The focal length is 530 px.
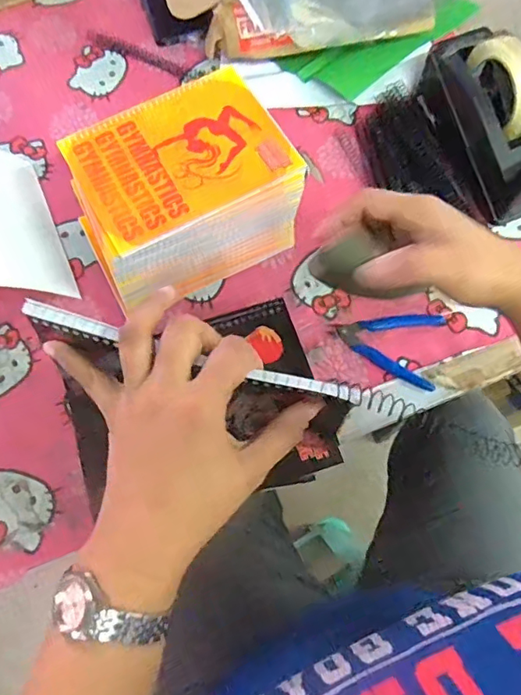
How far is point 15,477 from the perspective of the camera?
51.7 centimetres

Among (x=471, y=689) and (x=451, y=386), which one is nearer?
(x=471, y=689)

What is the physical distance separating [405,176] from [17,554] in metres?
0.575

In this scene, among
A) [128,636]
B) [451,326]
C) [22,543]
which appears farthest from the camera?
[451,326]

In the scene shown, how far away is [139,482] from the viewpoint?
268 millimetres

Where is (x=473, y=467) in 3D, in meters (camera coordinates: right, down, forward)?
(0.249, 0.140, 0.614)

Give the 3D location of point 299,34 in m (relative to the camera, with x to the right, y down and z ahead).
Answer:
(0.043, -0.342, 0.575)

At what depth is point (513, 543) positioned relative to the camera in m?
0.579

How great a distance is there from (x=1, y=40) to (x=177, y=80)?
0.239 meters

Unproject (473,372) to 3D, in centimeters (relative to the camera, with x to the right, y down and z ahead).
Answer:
(22.3, 2.6, 54.8)

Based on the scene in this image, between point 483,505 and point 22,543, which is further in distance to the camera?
point 483,505

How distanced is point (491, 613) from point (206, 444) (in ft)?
0.533

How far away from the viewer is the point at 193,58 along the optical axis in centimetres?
68.8

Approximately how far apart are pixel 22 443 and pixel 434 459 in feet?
1.507

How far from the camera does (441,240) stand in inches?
12.62

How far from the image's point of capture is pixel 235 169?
1.657 ft

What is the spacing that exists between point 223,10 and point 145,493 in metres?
0.579

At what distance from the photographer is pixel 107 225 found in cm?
48.3

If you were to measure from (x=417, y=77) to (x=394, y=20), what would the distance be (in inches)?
3.92

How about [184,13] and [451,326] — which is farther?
[184,13]

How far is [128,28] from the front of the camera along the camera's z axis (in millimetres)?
703

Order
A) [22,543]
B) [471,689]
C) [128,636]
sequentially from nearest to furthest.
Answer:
[471,689] < [128,636] < [22,543]

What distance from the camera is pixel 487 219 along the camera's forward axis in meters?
0.600
